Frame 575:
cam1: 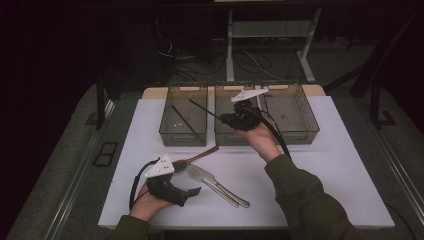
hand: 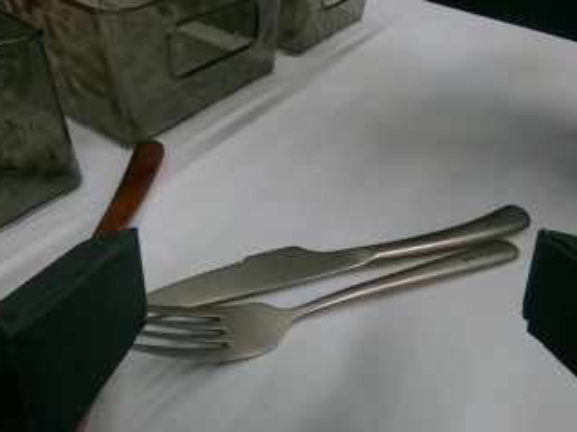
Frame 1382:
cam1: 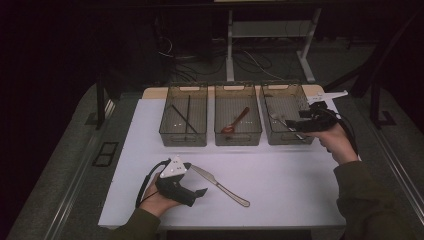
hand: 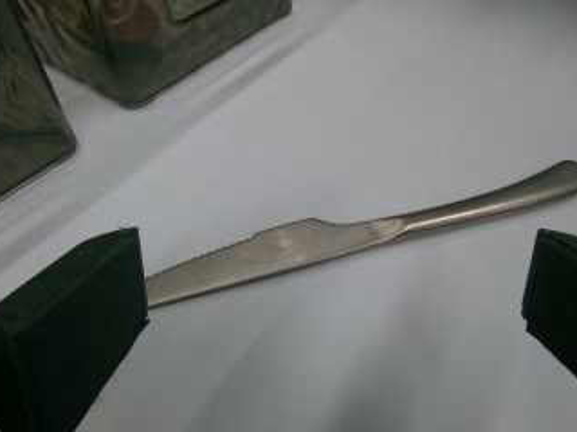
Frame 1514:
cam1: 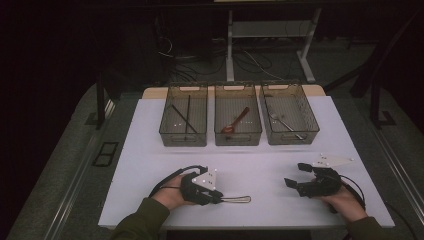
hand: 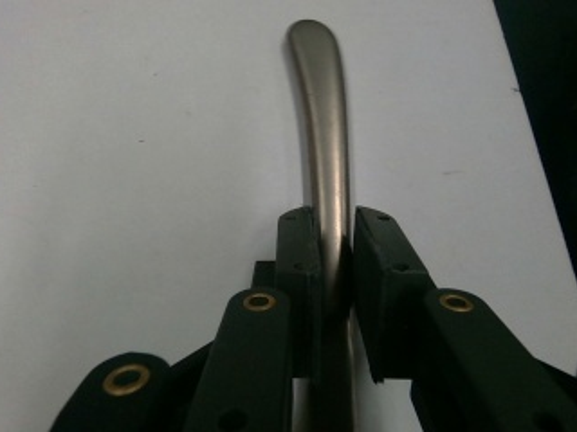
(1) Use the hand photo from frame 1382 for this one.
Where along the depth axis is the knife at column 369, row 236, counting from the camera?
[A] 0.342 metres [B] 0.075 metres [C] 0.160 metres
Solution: [C] 0.160 metres
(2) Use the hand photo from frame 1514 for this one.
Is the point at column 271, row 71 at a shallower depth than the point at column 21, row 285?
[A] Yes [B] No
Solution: [B] No
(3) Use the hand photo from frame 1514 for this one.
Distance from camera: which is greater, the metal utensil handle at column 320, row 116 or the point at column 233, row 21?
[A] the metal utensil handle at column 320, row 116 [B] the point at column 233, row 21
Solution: [B] the point at column 233, row 21
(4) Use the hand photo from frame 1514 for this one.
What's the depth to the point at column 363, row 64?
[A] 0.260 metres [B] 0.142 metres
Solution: [B] 0.142 metres
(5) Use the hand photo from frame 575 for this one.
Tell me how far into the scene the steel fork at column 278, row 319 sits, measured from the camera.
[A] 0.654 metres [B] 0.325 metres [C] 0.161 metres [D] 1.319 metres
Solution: [C] 0.161 metres
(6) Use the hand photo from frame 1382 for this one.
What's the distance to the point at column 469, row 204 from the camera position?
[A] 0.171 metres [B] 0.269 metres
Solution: [A] 0.171 metres
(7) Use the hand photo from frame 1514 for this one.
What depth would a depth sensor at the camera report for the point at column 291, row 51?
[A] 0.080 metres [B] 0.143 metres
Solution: [B] 0.143 metres
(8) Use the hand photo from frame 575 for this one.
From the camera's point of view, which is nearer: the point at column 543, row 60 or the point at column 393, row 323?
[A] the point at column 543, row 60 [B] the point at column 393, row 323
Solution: [B] the point at column 393, row 323
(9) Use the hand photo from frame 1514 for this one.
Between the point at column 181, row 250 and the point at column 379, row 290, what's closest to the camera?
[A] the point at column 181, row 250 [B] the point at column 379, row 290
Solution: [B] the point at column 379, row 290
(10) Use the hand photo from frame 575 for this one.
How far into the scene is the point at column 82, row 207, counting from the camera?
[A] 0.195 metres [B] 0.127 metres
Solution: [A] 0.195 metres
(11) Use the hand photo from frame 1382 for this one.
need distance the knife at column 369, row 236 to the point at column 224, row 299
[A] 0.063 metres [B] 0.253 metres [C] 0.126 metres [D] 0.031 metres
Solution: [A] 0.063 metres
